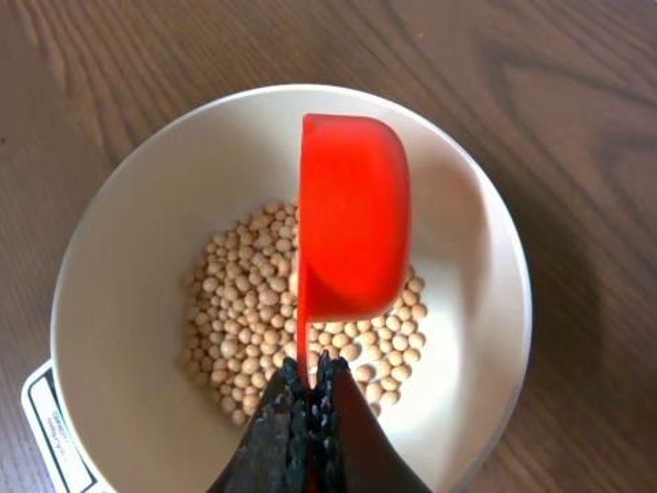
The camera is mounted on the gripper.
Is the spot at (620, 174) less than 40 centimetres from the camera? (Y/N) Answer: Y
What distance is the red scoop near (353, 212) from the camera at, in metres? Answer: approx. 0.102 metres
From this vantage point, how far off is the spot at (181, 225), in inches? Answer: approx. 8.0 inches
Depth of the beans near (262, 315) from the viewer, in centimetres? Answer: approx. 20.5 centimetres
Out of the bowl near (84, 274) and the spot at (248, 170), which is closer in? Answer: the bowl near (84, 274)
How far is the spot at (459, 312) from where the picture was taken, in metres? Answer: approx. 0.184 metres
